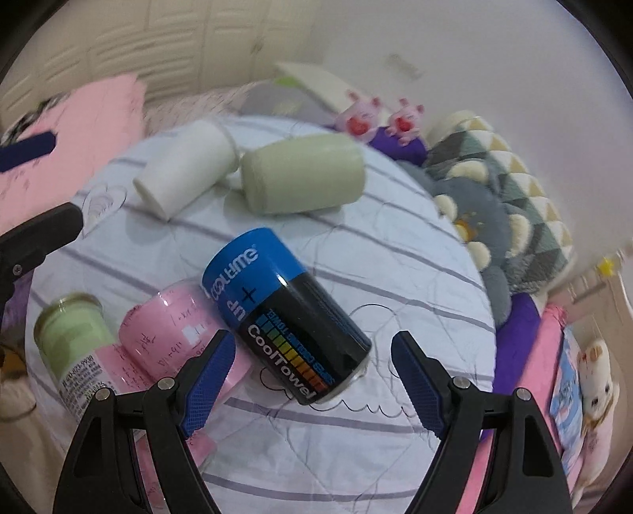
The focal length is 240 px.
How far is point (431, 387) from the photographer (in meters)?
0.072

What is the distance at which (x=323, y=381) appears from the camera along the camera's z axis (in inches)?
4.93

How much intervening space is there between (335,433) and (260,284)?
0.129m

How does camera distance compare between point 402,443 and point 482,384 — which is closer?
point 402,443

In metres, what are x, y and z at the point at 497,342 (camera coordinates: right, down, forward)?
(0.471, 0.183, 0.470)

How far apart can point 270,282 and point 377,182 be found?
240 millimetres

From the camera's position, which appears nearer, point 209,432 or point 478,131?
point 209,432

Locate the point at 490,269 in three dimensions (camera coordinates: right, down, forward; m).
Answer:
(0.547, -0.006, 0.601)

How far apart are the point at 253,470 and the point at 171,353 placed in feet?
0.350

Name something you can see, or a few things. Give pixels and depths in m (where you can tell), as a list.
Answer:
- clear cup (178, 336)
- blue-and-black CoolTowel can (289, 320): 0.132 m

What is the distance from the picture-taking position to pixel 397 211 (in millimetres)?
293

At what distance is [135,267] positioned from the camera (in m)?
0.168

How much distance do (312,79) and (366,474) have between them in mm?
1540

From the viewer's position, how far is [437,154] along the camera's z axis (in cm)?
76.1

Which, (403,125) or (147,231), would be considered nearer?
(147,231)

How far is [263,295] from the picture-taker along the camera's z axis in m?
0.135

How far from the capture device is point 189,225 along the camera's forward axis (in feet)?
0.660

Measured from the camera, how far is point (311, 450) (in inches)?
5.78
